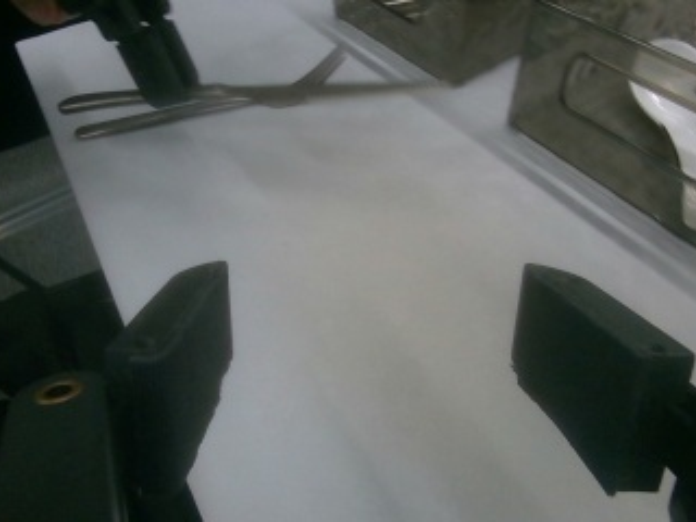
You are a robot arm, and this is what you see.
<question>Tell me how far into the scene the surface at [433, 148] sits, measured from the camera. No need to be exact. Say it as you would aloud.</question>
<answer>Two hundred eighty-six millimetres.</answer>
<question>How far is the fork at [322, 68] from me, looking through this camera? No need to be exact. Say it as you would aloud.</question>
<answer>Three hundred forty-seven millimetres.</answer>
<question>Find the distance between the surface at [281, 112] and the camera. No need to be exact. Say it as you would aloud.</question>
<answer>Three hundred eighteen millimetres.</answer>
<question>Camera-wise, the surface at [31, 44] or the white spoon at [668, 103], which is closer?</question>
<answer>The white spoon at [668, 103].</answer>
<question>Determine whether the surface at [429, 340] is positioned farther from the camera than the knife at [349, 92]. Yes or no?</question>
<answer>No.</answer>
